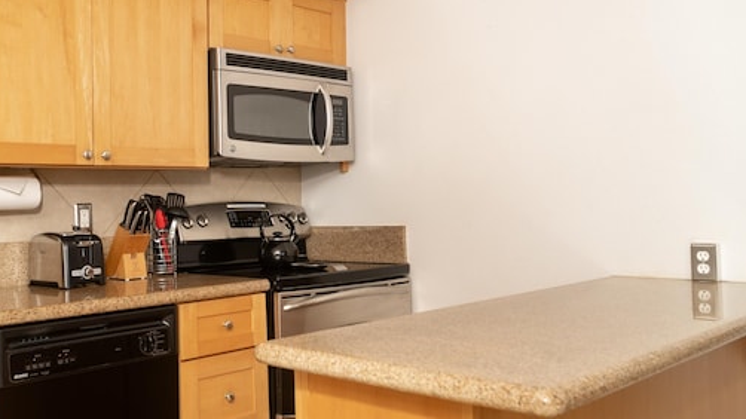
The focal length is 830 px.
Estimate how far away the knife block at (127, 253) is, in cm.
295.9
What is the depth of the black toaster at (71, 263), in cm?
276.2
